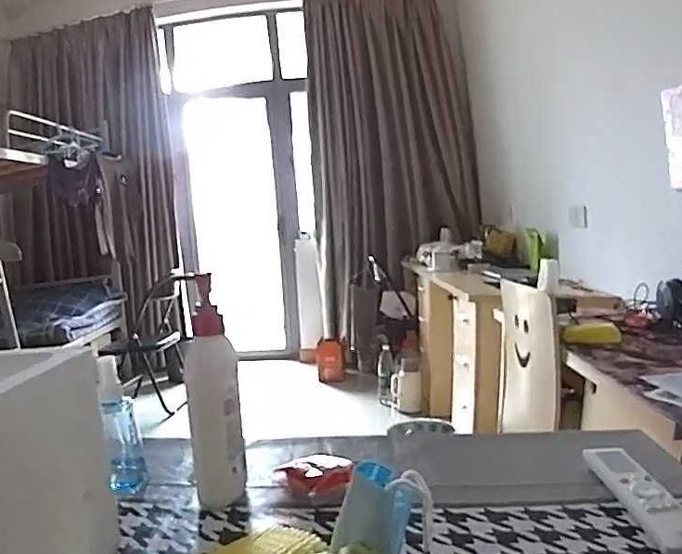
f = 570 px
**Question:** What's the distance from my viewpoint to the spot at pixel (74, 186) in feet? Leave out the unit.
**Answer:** 9.6

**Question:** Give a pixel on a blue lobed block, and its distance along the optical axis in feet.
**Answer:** Not in view

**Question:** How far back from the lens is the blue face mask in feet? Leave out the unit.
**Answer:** 1.0

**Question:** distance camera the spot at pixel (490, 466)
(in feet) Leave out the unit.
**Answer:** 1.7

